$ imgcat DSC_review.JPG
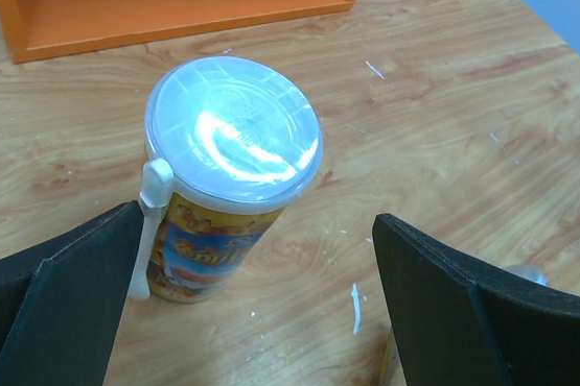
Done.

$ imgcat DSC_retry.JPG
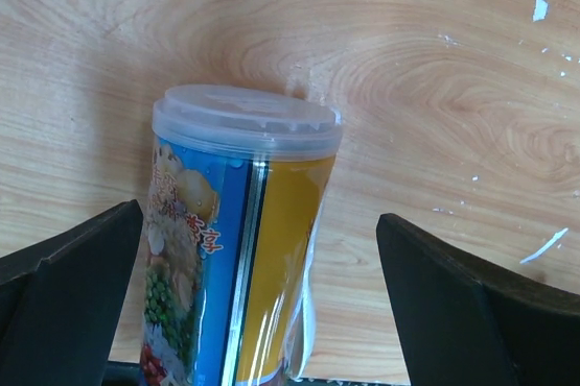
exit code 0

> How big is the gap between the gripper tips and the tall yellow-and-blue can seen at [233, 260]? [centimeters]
2.6 centimetres
